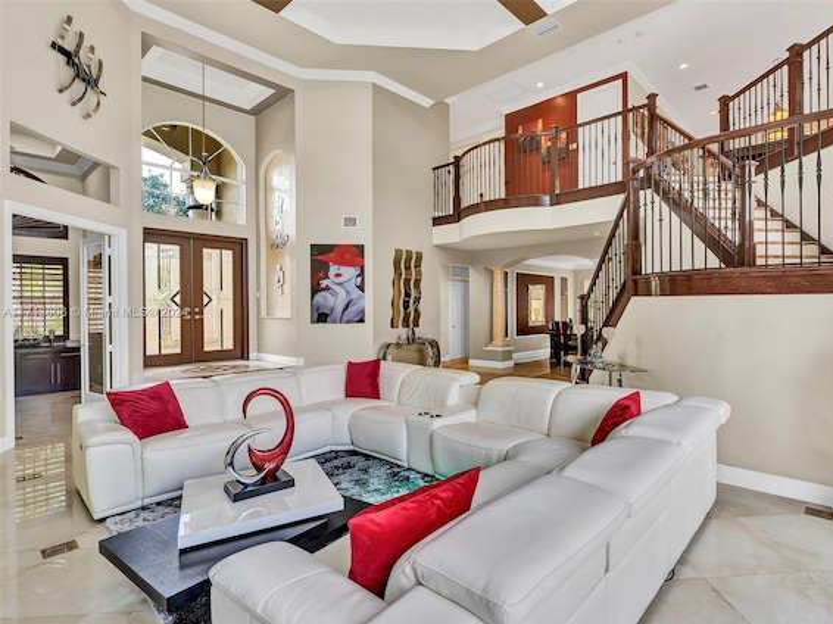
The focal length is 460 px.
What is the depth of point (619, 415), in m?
2.592
